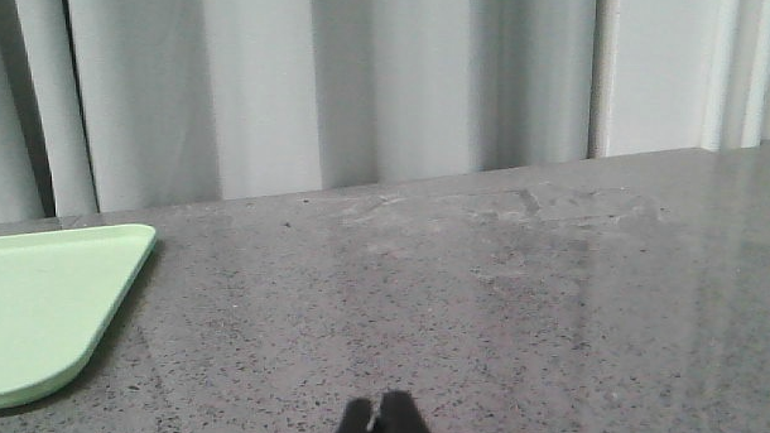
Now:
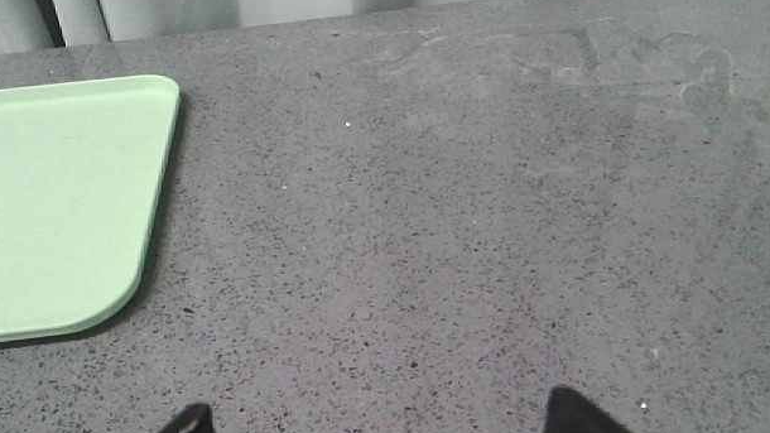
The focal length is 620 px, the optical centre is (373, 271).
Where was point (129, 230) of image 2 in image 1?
[86, 330]
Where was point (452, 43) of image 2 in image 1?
[409, 201]
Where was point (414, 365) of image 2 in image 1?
hidden
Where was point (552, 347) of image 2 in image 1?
[509, 396]
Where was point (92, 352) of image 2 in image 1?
[24, 425]
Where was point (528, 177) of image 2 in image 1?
[480, 279]
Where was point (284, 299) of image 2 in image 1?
[235, 374]
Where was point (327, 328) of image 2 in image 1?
[277, 393]
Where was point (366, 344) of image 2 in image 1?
[317, 403]
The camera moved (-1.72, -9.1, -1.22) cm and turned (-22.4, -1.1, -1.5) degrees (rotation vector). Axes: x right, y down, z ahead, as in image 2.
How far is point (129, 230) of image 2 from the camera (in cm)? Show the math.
In image 1: (86, 330)
Lens distortion: small
Corrected for the turn = (86, 330) rotated by (22.4, 1.1, 1.5) degrees = (90, 75)
Parallax in y = 75 - 230 = -155 px
Pixels from centre = 75 - 271 = -196 px
Depth = (focal length * move down - pixels from centre * move ahead) / parallax = (620 * (-9.1) - (-196) * (-1.22)) / (-155) = (-5642 - 239.12) / (-155) = -5881.12 / (-155) = 37.9 cm
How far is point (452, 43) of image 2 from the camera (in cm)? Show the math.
In image 1: (409, 201)
Lens distortion: small
Corrected for the turn = (409, 201) rotated by (22.4, 1.1, 1.5) degrees = (432, -69)
Parallax in y = -69 - 43 = -112 px
Pixels from centre = -69 - 271 = -340 px
Depth = (focal length * move down - pixels from centre * move ahead) / parallax = (620 * (-9.1) - (-340) * (-1.22)) / (-112) = (-5642 - 414.8) / (-112) = -6056.8 / (-112) = 54.1 cm
